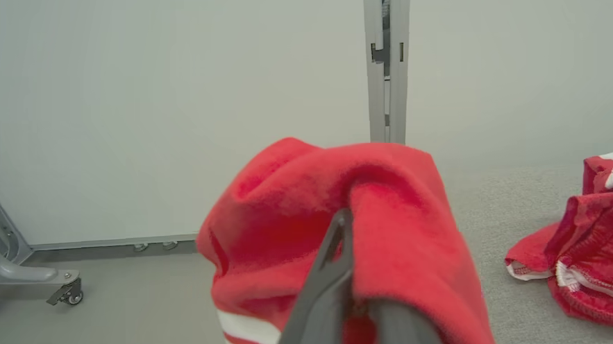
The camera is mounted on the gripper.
Operator: Can you tell me whether the point at (340, 30) or the point at (81, 157) is closer to the camera?
Robot: The point at (340, 30)
Operator: How far does the camera sit from the point at (256, 51) (m)?
Robot: 0.698 metres
Operator: The point at (404, 62) and the point at (55, 169): which of them is farther from the lens?
Robot: The point at (55, 169)
Operator: How far apart are the point at (55, 169) and the point at (195, 87) in real space, point to point (m)?
Robot: 0.419 metres
Operator: How far is the point at (474, 63) from me, looking through this camera (m)?
Robot: 0.659 metres
Operator: Camera-to-point at (195, 87) range (m)?
Robot: 0.743 metres
Operator: how far apart the point at (256, 51) and the point at (340, 30)
[m]
Robot: 0.170 metres
